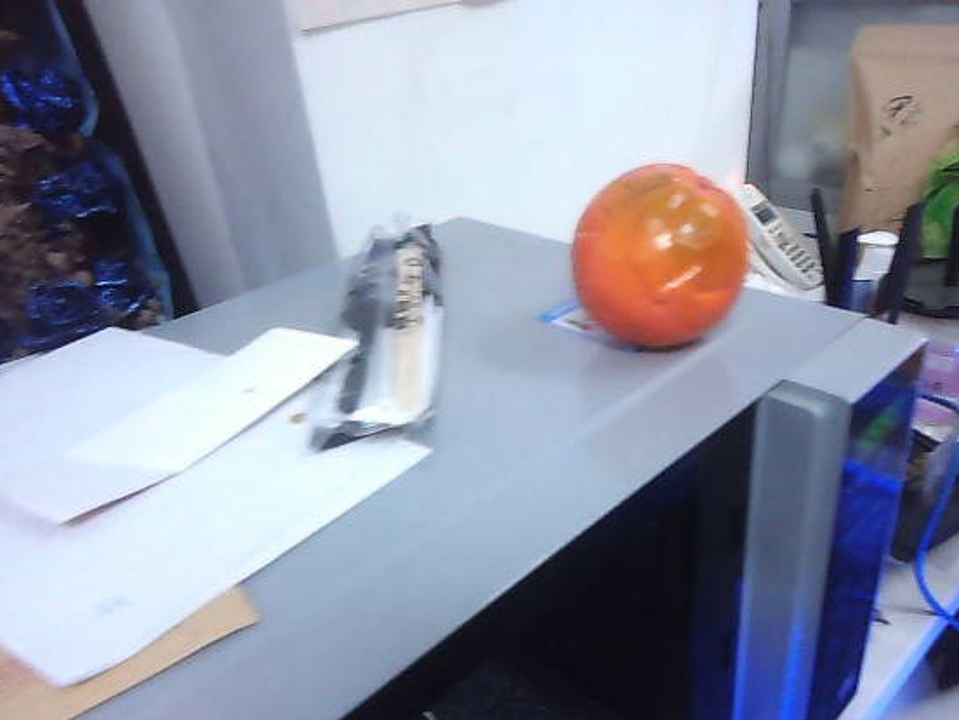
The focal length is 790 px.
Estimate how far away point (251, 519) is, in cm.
26.7
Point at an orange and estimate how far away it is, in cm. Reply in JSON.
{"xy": [659, 254], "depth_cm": 31.3}
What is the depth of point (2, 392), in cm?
35.9
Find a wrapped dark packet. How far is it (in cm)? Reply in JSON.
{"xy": [383, 333], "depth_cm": 36.8}
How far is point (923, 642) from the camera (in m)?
0.556
